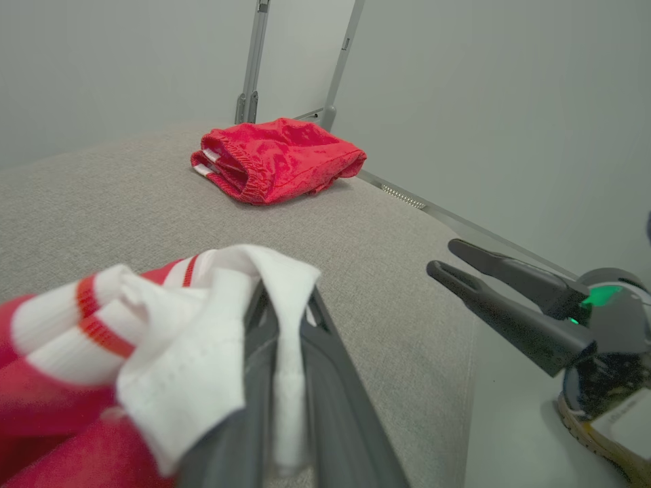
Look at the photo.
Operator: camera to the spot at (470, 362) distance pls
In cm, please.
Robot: It's roughly 30.2 cm from the lens.
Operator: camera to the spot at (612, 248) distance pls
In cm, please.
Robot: It's roughly 97.7 cm from the lens.
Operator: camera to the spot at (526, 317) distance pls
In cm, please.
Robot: It's roughly 17.6 cm from the lens.
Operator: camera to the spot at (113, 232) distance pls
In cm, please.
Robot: It's roughly 24.9 cm from the lens.
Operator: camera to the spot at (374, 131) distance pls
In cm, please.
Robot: It's roughly 113.3 cm from the lens.
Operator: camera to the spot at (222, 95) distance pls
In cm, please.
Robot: It's roughly 96.7 cm from the lens.
